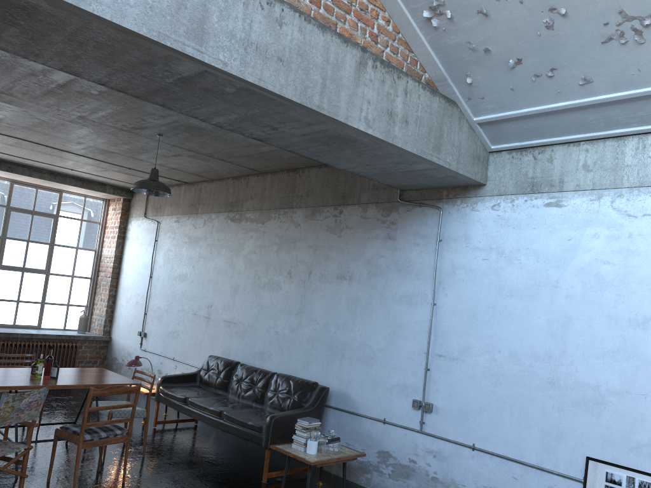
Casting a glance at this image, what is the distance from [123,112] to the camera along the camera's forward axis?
20.9 ft

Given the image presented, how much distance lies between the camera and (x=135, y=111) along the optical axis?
630cm

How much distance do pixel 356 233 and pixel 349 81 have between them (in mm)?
2905

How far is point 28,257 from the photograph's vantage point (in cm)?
1123

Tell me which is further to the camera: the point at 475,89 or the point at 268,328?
the point at 268,328

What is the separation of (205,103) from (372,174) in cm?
222

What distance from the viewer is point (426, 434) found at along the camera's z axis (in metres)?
5.91

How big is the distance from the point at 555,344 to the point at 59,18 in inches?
182

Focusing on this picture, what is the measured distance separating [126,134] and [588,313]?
19.1 ft

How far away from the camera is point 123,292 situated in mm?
11444

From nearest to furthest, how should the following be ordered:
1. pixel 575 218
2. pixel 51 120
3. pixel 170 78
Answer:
pixel 170 78, pixel 575 218, pixel 51 120

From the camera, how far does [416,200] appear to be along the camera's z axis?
256 inches

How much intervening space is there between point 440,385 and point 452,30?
11.4ft

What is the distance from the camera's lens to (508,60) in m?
4.82

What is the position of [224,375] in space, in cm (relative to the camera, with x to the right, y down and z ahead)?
(-143, 185, 794)

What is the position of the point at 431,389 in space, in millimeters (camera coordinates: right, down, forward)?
(1121, 1546, 5972)

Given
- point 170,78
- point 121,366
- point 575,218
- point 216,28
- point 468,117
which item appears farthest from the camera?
point 121,366

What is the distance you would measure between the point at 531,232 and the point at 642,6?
217 centimetres

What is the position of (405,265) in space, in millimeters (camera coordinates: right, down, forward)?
(915, 244, 6466)

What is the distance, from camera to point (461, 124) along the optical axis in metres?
5.54

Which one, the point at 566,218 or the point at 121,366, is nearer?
the point at 566,218

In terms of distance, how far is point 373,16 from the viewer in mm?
4771

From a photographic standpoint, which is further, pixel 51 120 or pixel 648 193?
pixel 51 120
